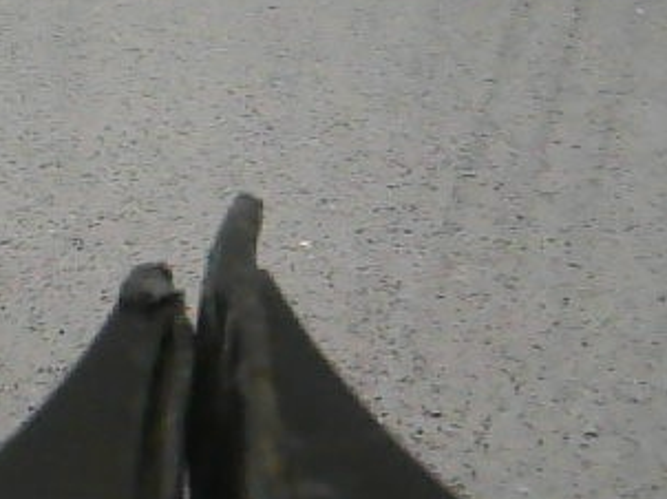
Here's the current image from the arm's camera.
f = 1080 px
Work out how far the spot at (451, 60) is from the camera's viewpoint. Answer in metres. Around 0.585 m.
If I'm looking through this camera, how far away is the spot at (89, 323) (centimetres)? Around 38.0 cm.
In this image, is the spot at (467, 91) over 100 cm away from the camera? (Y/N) N.
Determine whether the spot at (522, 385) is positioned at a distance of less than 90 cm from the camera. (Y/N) Y.
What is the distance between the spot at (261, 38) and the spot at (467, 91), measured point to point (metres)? Around 0.121 m.
